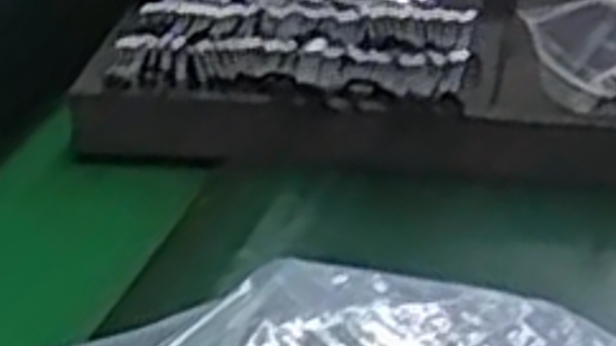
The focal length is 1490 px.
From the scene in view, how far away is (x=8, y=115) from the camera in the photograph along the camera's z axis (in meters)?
1.078

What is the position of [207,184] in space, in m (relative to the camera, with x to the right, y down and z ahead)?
(-0.051, 0.006, 0.756)

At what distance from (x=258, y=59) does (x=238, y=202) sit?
90mm

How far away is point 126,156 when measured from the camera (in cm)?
79.2

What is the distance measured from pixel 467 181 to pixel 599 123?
74 mm

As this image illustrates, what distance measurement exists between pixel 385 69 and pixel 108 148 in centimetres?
15.3

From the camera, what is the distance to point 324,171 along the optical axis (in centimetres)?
77.0

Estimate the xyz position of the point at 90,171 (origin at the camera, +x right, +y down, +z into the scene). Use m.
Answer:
(-0.117, -0.001, 0.802)

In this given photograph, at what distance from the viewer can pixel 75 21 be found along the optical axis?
105.9 centimetres

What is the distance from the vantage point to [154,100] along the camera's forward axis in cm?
77.9

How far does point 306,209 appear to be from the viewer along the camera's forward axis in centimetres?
75.2

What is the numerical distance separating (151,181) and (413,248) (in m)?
0.139

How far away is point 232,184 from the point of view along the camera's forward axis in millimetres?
766

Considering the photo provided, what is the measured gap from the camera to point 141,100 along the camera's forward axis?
2.562 feet

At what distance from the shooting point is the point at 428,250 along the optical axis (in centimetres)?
74.0

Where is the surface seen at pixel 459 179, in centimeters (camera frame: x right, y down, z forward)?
(7.8, 0.3, 76.1)

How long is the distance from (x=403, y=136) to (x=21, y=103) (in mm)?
405
